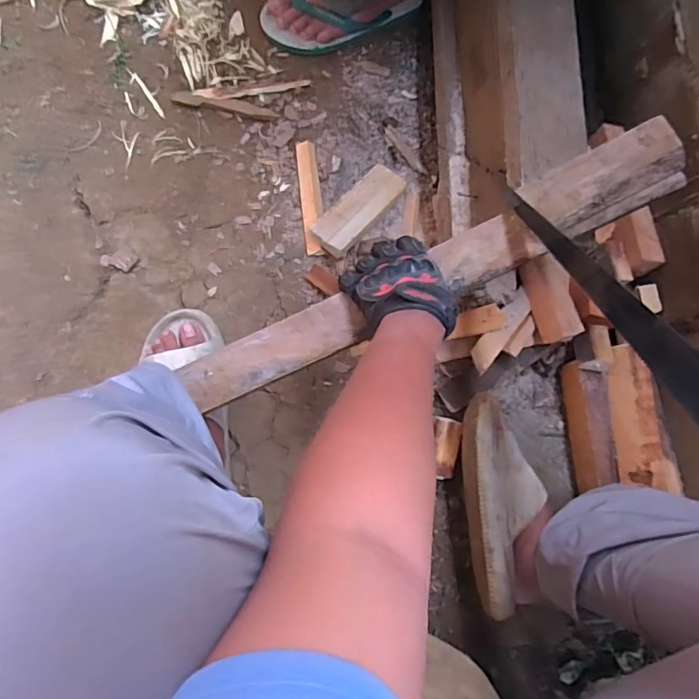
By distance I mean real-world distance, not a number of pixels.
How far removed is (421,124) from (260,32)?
0.29 metres

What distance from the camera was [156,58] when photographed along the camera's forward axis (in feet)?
2.64

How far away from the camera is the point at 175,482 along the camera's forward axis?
9.24 inches

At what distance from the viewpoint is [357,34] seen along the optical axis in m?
0.82

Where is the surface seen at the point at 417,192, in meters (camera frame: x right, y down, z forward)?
(0.109, -0.250, 0.820)

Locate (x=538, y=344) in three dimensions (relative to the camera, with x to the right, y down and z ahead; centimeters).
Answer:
(28.1, -0.7, 76.6)

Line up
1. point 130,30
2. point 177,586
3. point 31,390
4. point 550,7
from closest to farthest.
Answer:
point 177,586, point 550,7, point 31,390, point 130,30

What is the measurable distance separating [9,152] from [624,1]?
0.97 meters

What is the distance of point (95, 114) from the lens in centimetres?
79.8

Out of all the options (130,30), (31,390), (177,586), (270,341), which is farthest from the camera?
(130,30)

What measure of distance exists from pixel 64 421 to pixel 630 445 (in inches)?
27.59

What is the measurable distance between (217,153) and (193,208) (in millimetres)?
96

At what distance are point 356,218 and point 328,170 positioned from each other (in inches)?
4.11

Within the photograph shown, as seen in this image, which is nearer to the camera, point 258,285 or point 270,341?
point 270,341

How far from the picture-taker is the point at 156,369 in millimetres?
531

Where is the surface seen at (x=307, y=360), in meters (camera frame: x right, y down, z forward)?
(-0.047, 0.013, 0.580)

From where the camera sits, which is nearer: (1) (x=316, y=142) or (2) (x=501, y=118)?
(2) (x=501, y=118)

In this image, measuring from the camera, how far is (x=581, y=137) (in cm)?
63.9

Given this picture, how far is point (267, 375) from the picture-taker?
1.887 ft

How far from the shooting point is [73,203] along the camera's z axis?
2.530 feet

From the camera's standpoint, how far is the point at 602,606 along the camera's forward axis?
0.59 meters

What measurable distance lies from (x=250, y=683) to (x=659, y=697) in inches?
15.17

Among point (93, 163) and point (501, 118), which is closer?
point (501, 118)
